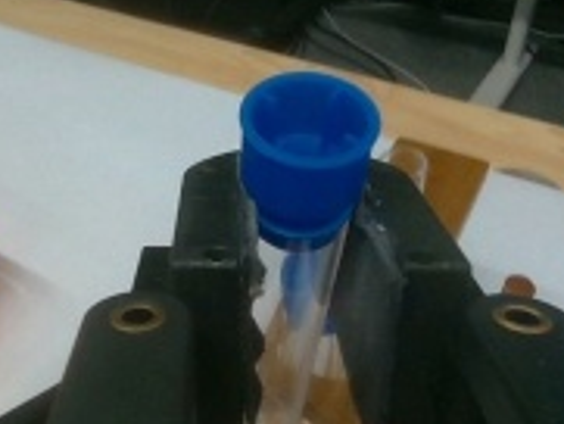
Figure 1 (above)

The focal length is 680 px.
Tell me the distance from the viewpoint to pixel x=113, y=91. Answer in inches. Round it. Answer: It's 18 inches away.
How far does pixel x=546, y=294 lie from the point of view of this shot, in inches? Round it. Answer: 13 inches from the camera.
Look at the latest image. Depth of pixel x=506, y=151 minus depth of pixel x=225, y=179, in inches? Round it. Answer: Something like 14 inches.
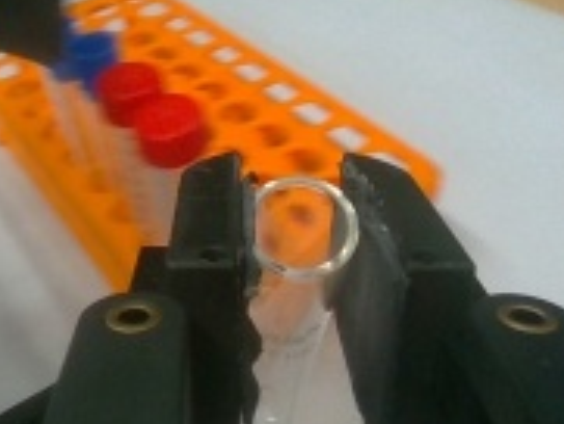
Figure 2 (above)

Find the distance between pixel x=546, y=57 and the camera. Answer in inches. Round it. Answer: Estimated at 16 inches.
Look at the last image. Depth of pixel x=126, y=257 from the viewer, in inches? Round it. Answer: Its depth is about 9 inches.
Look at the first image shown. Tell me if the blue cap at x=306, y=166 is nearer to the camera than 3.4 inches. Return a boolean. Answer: true
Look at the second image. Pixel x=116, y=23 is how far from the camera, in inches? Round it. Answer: It's roughly 15 inches from the lens.
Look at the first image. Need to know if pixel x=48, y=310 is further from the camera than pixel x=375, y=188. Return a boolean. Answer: true
